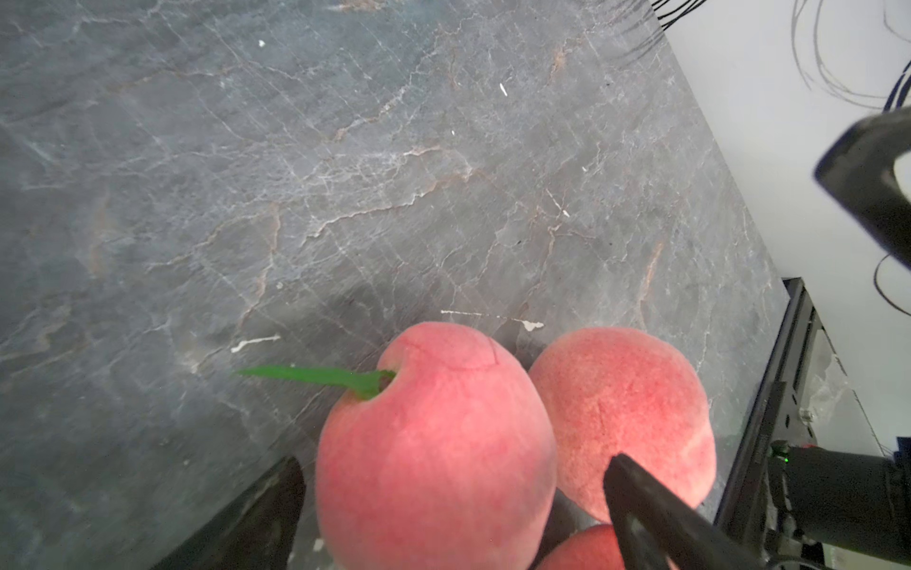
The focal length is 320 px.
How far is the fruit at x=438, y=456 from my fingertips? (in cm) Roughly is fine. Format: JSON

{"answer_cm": 3}

